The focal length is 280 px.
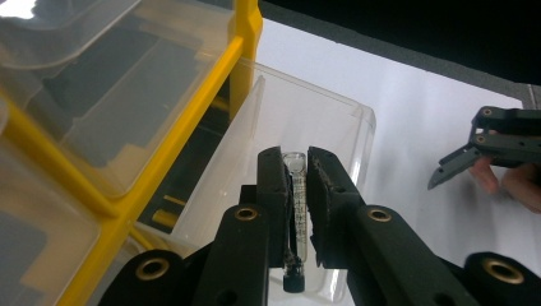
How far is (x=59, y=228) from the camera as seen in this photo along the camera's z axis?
84 millimetres

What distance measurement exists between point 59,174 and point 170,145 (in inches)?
1.95

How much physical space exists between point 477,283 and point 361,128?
0.119 m

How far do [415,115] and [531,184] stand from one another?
0.413 ft

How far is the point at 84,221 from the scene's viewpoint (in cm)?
9.2

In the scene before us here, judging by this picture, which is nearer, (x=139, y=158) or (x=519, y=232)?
(x=139, y=158)

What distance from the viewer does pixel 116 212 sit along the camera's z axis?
0.332 ft

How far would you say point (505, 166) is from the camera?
0.225 metres

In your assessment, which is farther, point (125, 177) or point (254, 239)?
point (125, 177)

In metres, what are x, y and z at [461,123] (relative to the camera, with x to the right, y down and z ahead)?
(0.226, -0.036, 0.327)

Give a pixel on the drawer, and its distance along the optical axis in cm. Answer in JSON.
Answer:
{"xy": [332, 120], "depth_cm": 19.2}

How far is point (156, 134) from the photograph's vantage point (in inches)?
4.79

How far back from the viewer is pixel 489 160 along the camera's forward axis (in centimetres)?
21.2

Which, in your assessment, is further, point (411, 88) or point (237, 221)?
point (411, 88)

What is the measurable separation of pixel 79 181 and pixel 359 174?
0.125m

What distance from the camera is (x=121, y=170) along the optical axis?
0.111 metres

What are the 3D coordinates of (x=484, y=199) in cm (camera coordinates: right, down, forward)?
(21.5, 4.7, 27.6)

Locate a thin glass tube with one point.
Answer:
(299, 209)

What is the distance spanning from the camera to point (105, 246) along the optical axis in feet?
0.324
